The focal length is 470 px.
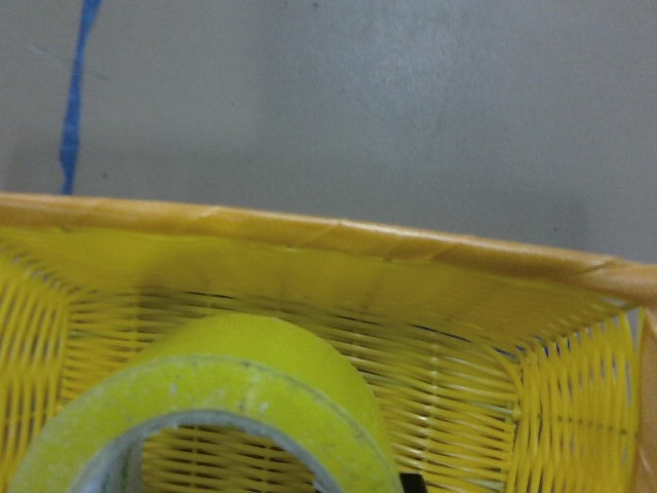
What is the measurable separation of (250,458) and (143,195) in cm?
13.9

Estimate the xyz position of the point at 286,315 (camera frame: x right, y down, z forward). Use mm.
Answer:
(-20, 34, 225)

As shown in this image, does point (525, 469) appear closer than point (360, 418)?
No

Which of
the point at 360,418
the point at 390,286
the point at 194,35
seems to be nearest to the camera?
the point at 360,418

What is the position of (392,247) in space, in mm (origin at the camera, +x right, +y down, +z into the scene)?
(22, 1, 167)

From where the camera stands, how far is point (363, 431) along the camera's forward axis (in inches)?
4.04

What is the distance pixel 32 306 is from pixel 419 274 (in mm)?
171

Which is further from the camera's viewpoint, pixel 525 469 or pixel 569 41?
pixel 569 41

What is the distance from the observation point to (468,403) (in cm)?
21.9

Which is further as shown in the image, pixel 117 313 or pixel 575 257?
pixel 117 313

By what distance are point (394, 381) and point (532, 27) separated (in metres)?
0.19

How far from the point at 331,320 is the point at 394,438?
61mm

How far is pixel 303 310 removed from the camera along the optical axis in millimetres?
224

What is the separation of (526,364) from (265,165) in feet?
0.51

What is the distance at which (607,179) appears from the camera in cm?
23.2

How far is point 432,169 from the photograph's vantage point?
0.775 feet

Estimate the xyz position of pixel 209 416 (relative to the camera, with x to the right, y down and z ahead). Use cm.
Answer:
(-2.6, 3.7, 10.1)

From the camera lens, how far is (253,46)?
244mm

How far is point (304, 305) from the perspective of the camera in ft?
0.73

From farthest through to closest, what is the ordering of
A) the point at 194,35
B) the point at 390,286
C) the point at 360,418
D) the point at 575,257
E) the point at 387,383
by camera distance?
the point at 194,35 > the point at 387,383 > the point at 390,286 > the point at 575,257 > the point at 360,418

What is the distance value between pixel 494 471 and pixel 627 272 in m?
0.11

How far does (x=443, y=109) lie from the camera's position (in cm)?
23.8

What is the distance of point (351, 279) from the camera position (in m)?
0.19
